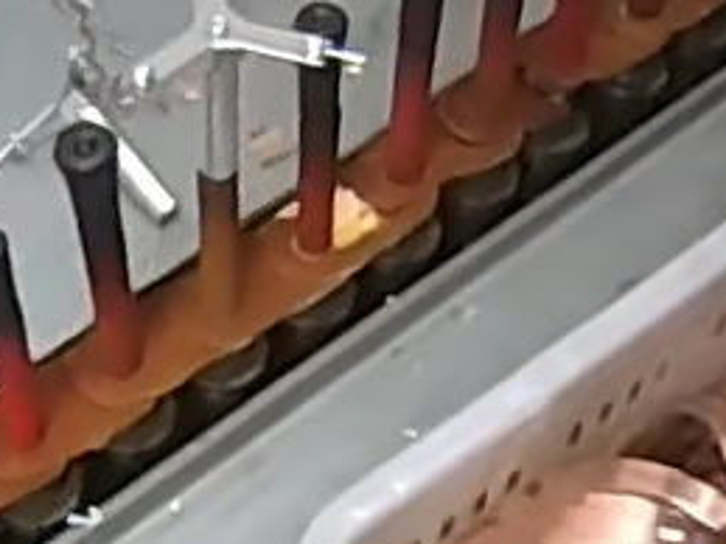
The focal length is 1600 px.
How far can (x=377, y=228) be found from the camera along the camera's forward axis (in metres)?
0.734

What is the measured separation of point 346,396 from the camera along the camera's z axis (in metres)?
0.704

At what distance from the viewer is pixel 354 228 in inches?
28.80

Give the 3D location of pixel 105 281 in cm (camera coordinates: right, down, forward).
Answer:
(-10.1, 0.4, 62.4)

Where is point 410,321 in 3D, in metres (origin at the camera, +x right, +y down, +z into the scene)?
(0.021, 0.022, 0.729)

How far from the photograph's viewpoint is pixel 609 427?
0.651m

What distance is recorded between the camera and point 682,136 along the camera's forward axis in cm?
78.7

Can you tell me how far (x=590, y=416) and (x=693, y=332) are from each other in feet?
0.200

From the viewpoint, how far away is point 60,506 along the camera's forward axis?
0.684m

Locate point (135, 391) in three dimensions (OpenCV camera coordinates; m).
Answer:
(-0.096, 0.051, 0.675)

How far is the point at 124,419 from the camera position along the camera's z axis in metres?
0.670

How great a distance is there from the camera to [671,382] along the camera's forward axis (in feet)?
2.196

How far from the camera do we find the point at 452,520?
0.618 metres
